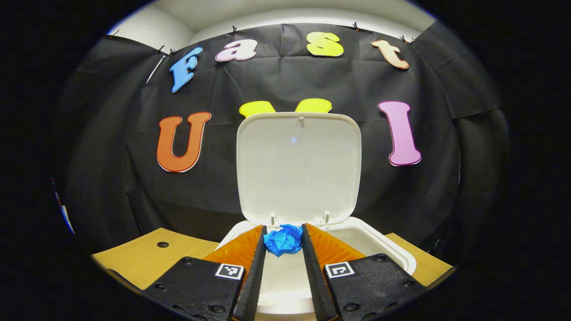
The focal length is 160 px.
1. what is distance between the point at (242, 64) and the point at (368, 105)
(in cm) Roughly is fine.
62 cm
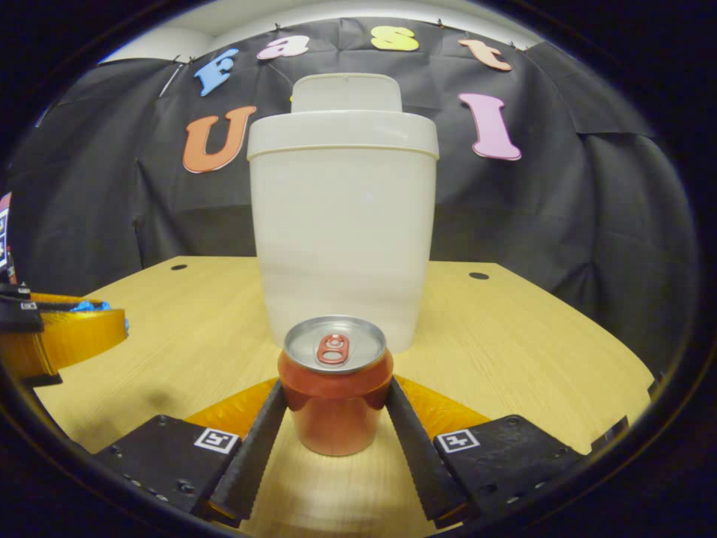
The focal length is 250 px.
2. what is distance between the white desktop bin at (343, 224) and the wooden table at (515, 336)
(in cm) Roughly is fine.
32 cm
